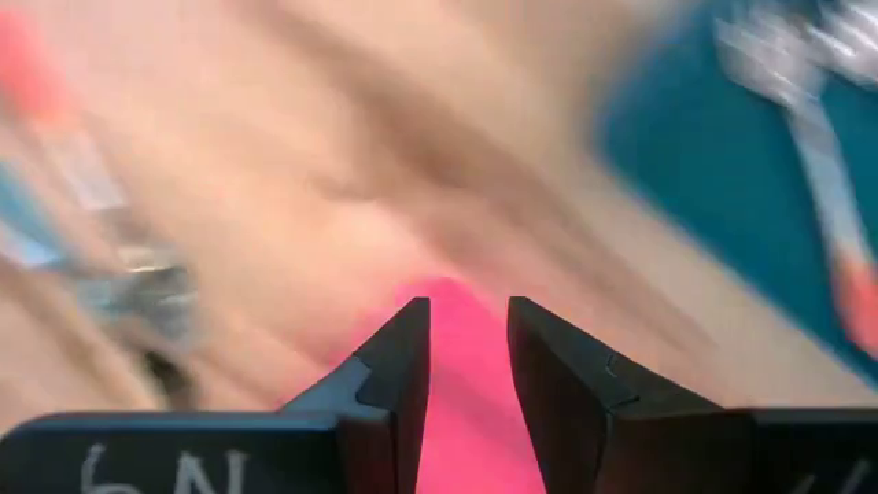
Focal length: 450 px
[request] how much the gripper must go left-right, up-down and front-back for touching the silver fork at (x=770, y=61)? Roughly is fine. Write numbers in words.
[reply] thirteen centimetres right / six centimetres up / eleven centimetres forward
